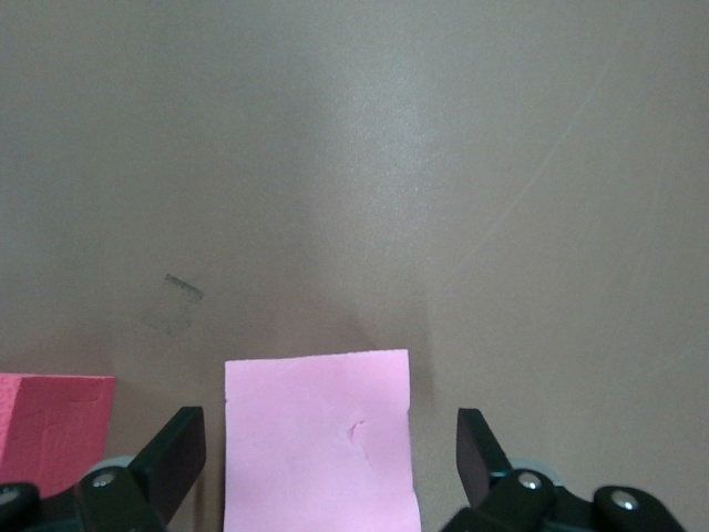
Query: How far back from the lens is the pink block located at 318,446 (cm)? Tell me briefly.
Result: The camera is 14.7 centimeters from the pink block located at 318,446.
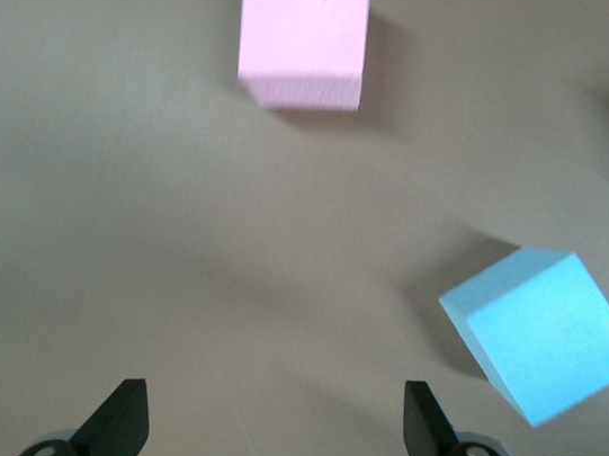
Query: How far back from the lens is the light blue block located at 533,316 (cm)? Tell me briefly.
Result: The camera is 19.9 centimeters from the light blue block located at 533,316.
